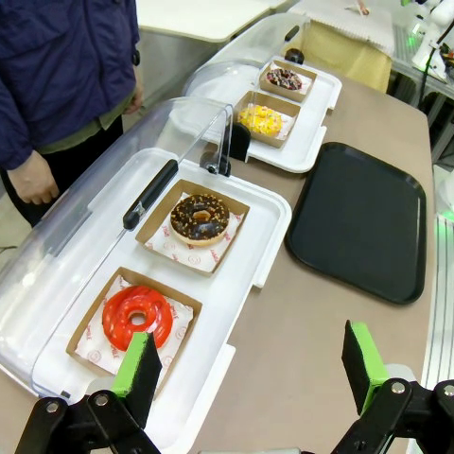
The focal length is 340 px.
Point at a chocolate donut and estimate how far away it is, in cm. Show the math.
Location: (200, 217)
Edges: (170, 219), (228, 219)
Size in the image = 228 - 170 = 58 px
Real size: about 9.1 cm
Distance from the camera = focal length * real size / size in the image = 340 * 9.1 / 58 = 53.3 cm
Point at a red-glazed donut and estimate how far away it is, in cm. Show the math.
Location: (134, 300)
Edges: (102, 320), (172, 314)
Size in the image = sqrt((172 - 102)^2 + (320 - 314)^2) = 70 px
Real size: about 9.2 cm
Distance from the camera = focal length * real size / size in the image = 340 * 9.2 / 70 = 44.7 cm
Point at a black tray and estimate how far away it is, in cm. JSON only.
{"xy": [357, 231], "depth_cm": 59.2}
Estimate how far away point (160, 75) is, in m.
2.242
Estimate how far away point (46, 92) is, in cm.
46.5
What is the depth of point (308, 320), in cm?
48.7
